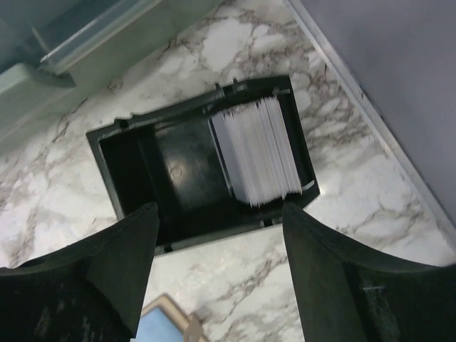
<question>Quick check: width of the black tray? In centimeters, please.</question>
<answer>about 11.4 cm</answer>
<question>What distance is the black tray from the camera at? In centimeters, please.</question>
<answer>about 30.4 cm</answer>
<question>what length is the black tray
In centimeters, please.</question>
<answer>about 18.0 cm</answer>
